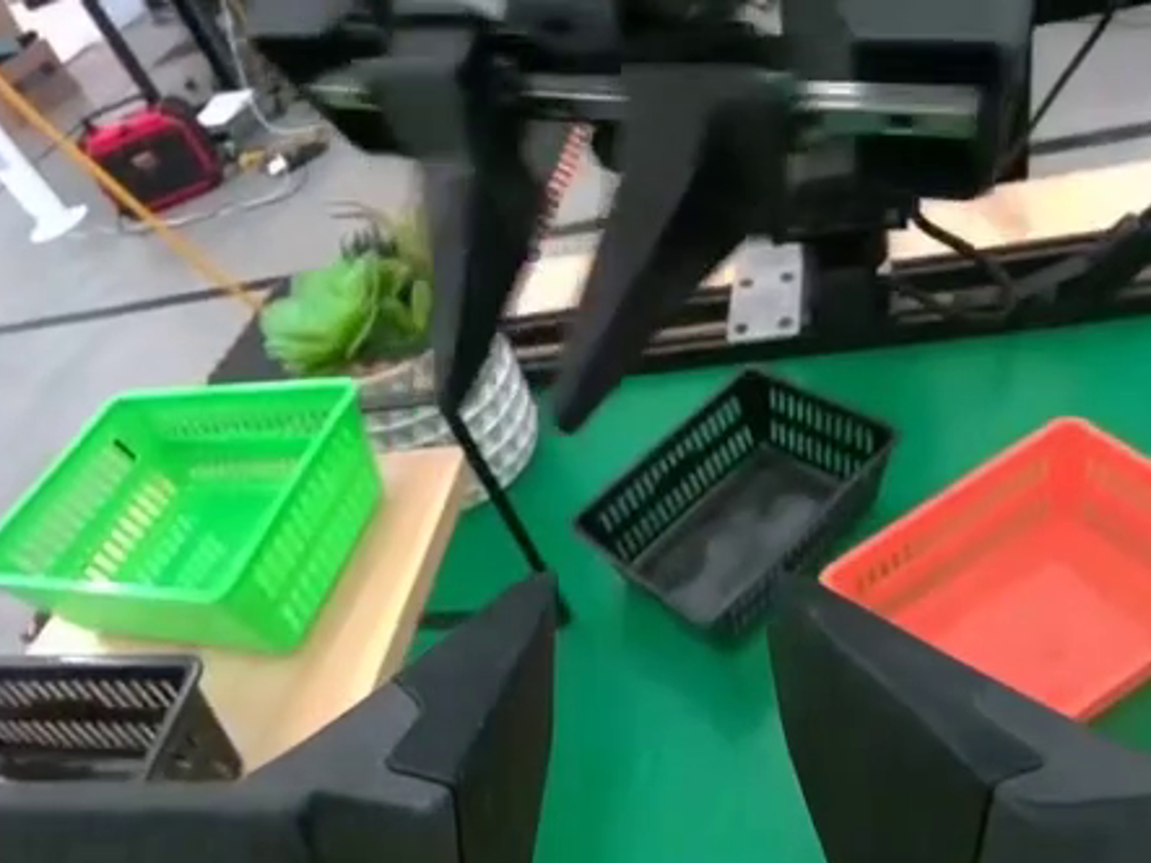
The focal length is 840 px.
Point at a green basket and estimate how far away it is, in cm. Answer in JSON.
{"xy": [177, 536], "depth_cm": 40.6}
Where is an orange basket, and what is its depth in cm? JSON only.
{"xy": [1074, 567], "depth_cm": 41.2}
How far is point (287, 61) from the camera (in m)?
0.212
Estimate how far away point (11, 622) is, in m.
1.926
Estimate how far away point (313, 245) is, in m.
2.915
